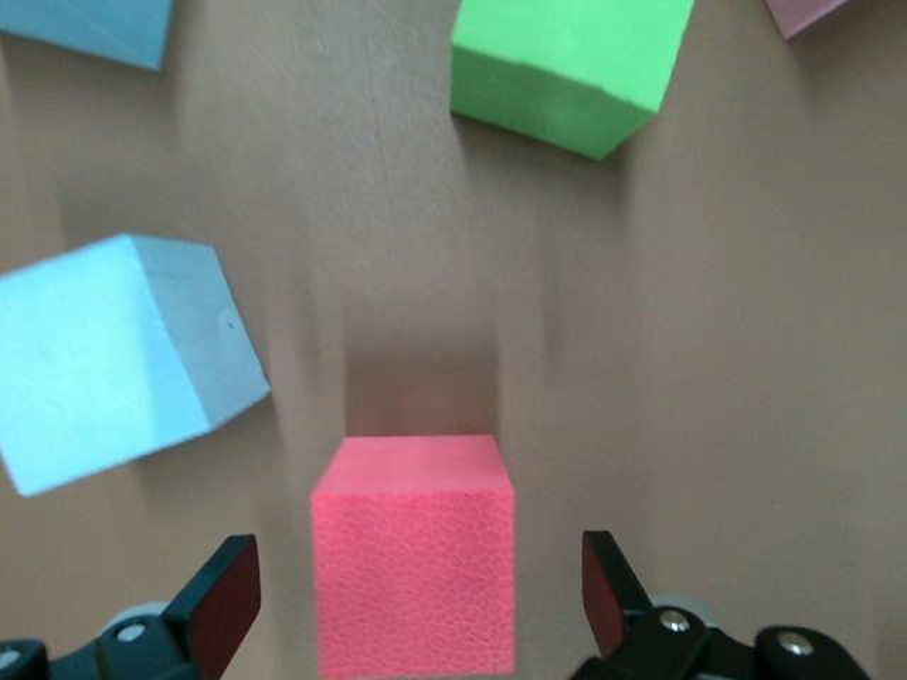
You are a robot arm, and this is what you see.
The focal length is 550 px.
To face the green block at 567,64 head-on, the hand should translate 0.042 m to the right and 0.138 m up.
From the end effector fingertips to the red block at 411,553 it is 0.005 m.
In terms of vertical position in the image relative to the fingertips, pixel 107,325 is further up.
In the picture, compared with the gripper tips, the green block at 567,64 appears higher.
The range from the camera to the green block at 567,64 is 0.153 m.
